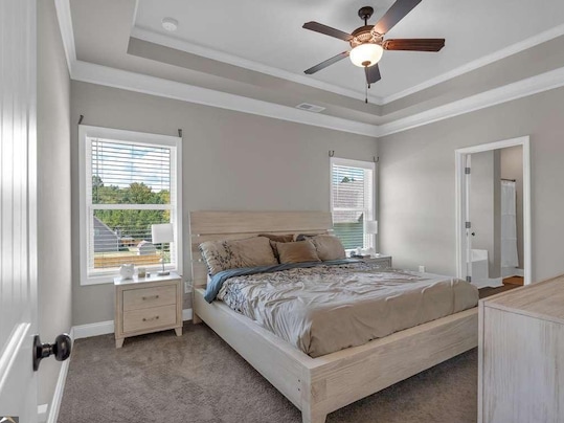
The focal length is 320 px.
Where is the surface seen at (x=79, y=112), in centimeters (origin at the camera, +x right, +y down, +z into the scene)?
(-208, -101, 330)

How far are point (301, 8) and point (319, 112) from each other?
6.62ft

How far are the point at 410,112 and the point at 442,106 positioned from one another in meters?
0.43

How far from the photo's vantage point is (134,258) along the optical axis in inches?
141

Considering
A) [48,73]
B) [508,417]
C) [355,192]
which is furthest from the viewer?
[355,192]

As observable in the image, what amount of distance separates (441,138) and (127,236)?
4.43 meters

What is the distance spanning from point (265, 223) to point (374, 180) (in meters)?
2.39

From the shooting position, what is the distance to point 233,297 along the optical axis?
9.30 ft

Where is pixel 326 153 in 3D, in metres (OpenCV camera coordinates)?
(0.72, -0.92, 5.05)

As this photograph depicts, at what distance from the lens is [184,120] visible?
387 centimetres

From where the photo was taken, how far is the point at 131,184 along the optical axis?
11.8 feet

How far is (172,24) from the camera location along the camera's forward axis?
2.99 metres

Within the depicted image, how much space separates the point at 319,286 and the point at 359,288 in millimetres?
323

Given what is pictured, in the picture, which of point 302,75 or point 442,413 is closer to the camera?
point 442,413

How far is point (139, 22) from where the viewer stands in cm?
301

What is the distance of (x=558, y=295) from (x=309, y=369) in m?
1.18

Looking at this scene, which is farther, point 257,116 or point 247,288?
point 257,116

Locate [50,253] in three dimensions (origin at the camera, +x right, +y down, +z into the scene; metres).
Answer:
(-1.46, 0.27, 2.03)

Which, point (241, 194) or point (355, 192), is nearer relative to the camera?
point (241, 194)

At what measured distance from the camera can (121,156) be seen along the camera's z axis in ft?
11.6

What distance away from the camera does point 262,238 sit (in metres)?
3.87

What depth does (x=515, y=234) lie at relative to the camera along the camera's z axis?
642cm

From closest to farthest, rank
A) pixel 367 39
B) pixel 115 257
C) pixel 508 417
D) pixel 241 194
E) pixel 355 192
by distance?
pixel 508 417 → pixel 367 39 → pixel 115 257 → pixel 241 194 → pixel 355 192
